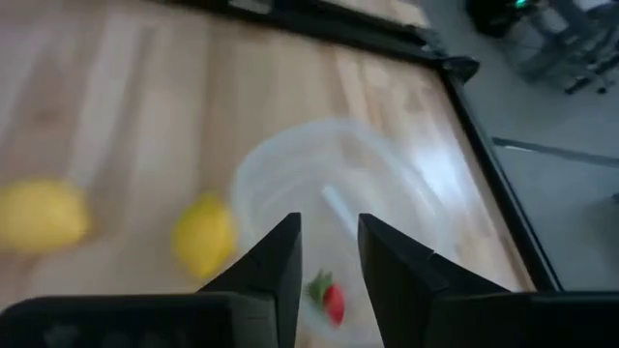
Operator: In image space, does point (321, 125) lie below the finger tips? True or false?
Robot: False
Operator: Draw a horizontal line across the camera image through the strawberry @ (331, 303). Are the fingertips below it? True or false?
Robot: False
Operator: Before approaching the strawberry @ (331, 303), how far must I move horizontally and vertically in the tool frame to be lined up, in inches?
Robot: Right by 0.2 in, down by 4.2 in
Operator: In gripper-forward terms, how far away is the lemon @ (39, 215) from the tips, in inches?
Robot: Around 2.4 in
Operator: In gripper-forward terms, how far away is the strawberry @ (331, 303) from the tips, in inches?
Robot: Around 3.1 in
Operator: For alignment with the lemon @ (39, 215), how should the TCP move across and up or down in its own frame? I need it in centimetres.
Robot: Left by 16.4 cm, down by 2.9 cm
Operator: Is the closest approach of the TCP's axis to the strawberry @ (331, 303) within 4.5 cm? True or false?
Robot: False
